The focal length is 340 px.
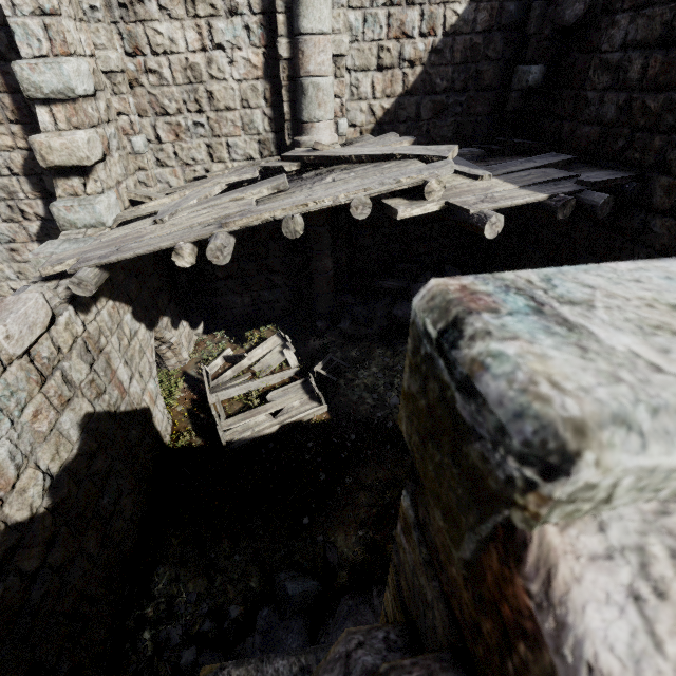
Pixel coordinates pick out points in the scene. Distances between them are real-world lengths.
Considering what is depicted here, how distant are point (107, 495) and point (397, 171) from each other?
6.39m

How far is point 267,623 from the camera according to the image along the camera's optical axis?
4762mm

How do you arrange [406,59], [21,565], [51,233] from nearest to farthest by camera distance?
1. [21,565]
2. [406,59]
3. [51,233]

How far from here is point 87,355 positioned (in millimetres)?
5051

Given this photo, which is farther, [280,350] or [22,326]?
[280,350]

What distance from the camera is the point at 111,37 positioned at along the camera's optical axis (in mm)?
6102

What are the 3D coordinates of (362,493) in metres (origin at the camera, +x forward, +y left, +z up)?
(6.21, -0.46, -2.86)

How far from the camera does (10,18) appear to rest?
16.6 ft

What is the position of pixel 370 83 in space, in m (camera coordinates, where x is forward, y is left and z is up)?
(7.16, -0.68, 5.38)

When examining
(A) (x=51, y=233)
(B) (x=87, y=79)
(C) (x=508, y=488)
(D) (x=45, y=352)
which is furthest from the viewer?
(A) (x=51, y=233)

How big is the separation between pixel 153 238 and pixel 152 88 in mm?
4256

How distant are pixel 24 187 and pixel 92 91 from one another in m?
3.22

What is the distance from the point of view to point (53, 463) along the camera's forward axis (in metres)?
4.14

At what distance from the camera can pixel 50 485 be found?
13.3 ft

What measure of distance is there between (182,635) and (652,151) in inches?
389

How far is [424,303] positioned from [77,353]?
19.2ft

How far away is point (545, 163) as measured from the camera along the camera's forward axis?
17.9 ft

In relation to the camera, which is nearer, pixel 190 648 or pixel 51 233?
pixel 190 648

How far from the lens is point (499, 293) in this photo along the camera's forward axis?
40 centimetres

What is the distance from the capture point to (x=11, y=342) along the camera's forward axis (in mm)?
3717

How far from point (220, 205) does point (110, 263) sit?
68.3 inches

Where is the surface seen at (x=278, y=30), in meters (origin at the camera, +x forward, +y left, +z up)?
(6.26, 1.11, 5.70)

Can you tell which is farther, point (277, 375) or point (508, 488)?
point (277, 375)
